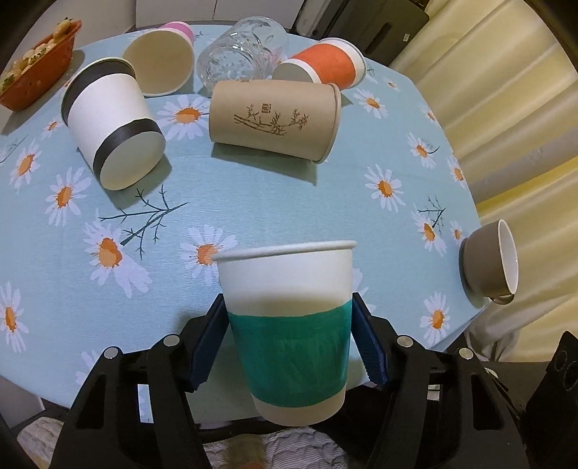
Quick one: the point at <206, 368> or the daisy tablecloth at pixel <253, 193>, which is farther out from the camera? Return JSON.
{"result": "daisy tablecloth at pixel <253, 193>"}

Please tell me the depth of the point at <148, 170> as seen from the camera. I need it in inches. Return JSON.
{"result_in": 5.4}

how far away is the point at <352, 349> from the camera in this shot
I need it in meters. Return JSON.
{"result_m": 0.159}

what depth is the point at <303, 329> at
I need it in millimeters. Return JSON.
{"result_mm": 82}

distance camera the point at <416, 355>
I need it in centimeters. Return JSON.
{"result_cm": 6.4}

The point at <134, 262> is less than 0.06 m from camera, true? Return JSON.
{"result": false}

